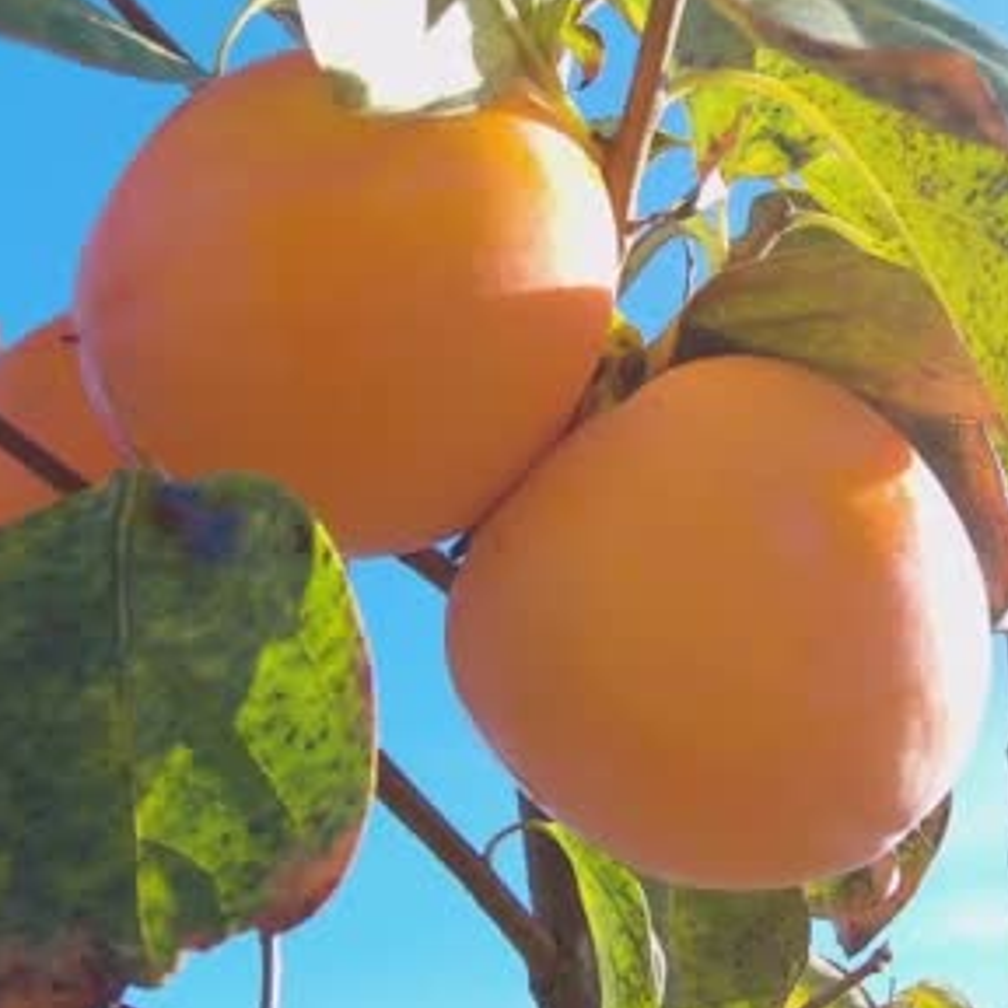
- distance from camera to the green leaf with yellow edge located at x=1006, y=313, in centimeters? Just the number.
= 45.2
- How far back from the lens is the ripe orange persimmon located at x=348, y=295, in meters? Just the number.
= 0.428
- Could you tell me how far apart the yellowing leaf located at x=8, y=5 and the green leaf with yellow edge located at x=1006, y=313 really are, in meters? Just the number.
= 0.160
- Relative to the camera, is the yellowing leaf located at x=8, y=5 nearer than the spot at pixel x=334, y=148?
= no
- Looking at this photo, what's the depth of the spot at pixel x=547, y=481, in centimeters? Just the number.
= 45.5
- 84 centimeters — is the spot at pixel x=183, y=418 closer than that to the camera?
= yes
